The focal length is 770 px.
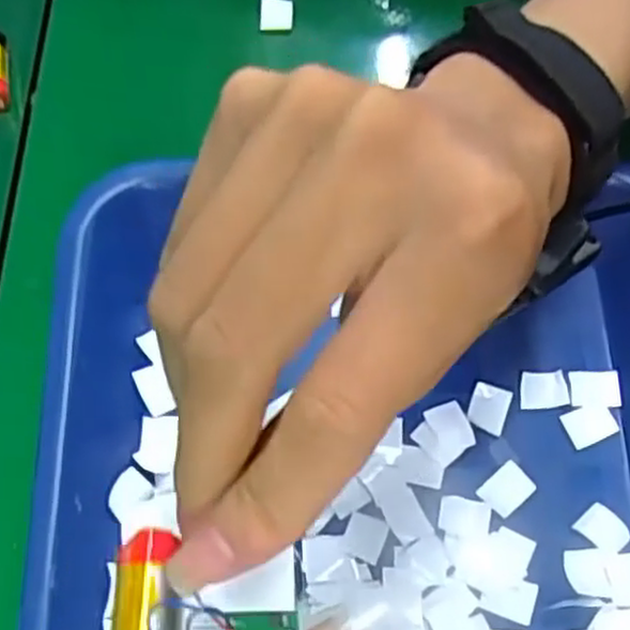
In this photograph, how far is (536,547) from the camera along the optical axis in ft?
0.933

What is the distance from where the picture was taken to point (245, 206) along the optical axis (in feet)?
0.493

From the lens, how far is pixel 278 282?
13.8 centimetres

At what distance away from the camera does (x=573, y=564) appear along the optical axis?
28.1 centimetres

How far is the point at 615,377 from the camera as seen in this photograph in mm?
316

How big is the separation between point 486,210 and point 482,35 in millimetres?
99

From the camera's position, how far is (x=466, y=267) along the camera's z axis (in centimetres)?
13.3

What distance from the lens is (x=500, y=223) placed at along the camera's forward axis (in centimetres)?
13.2

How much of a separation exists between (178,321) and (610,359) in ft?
0.748

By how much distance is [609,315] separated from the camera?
0.318 metres

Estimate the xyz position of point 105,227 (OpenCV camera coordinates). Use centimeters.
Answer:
(-8.4, -3.3, 32.4)

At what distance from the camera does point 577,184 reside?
0.699ft

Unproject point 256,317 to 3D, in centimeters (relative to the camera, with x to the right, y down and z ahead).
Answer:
(-1.0, 0.1, 13.8)

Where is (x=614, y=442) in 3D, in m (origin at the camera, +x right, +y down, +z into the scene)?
(0.121, 0.052, 0.303)

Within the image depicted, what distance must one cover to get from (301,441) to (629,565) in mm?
202
